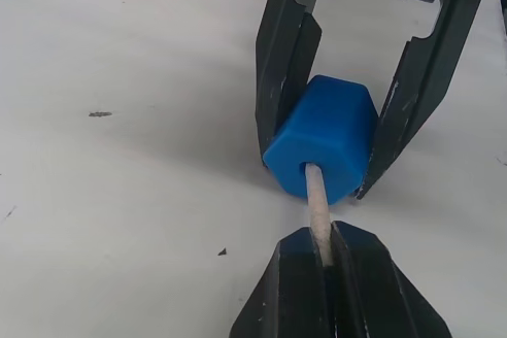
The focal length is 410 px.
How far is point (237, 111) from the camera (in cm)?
14.7
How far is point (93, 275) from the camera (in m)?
0.103
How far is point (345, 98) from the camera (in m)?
0.119
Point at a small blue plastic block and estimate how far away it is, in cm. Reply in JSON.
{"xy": [329, 129], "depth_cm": 11.1}
